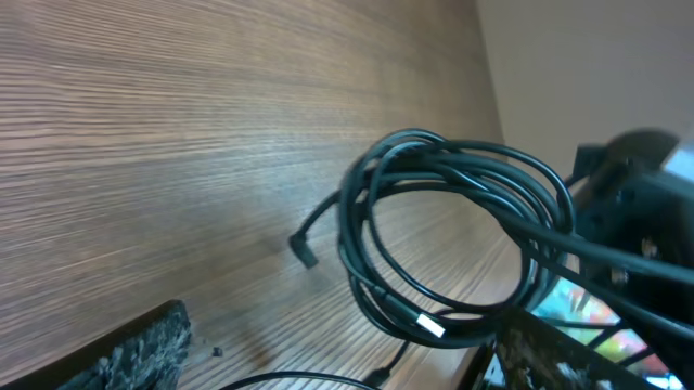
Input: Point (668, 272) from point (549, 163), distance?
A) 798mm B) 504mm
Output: A
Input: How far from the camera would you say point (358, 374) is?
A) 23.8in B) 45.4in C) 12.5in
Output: C
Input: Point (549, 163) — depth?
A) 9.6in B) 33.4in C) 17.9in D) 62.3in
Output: B
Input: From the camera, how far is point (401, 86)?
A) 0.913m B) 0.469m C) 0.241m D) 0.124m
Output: B
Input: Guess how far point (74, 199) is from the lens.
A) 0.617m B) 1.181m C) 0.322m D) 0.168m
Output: D
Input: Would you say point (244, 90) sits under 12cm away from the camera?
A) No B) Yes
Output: A
